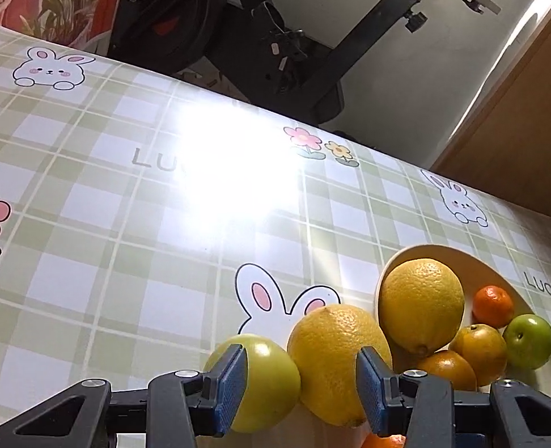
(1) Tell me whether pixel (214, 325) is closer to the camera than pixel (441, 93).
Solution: Yep.
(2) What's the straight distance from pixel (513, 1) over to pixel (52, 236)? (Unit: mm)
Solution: 1173 millimetres.
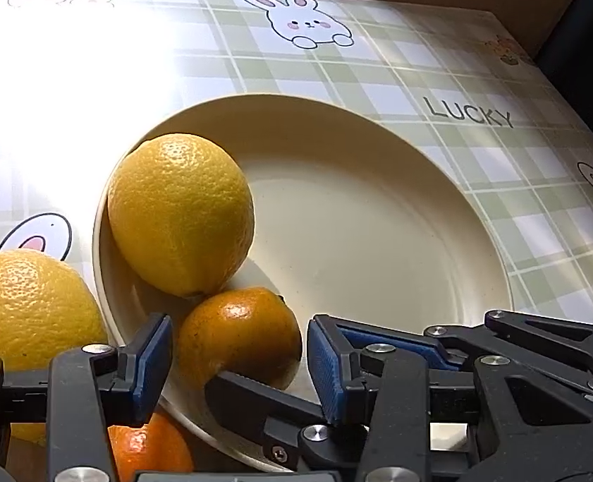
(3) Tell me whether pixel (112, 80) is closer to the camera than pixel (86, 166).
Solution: Nope.
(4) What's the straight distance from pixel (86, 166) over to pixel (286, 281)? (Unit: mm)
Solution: 111 millimetres.
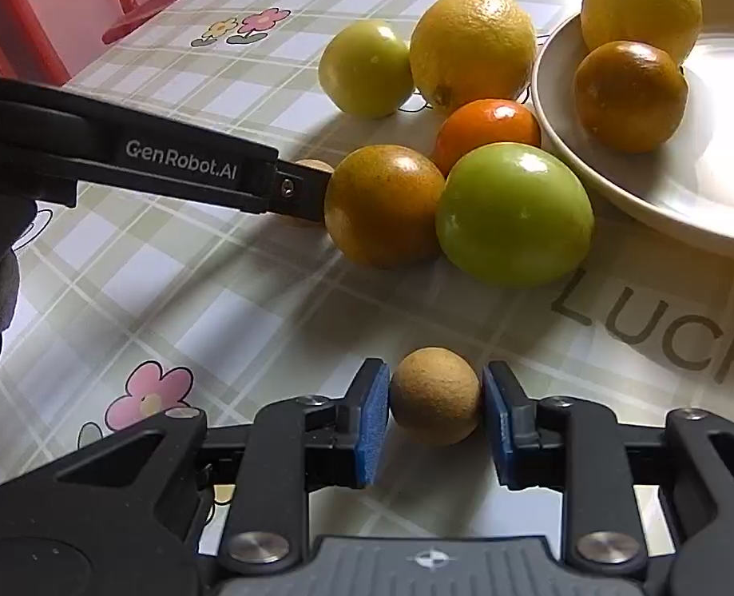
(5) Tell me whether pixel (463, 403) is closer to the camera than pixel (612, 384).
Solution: Yep.
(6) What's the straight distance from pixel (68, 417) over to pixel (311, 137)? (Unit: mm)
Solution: 174 millimetres.
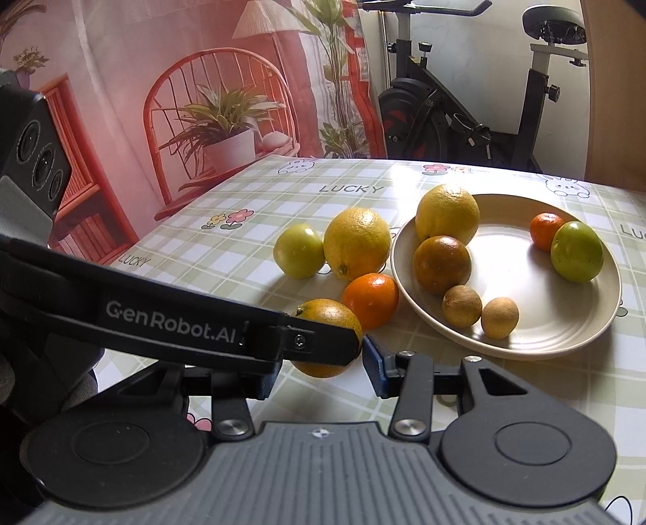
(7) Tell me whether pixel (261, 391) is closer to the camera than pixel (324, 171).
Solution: Yep.
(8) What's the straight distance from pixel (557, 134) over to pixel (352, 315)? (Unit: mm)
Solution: 1299 millimetres.
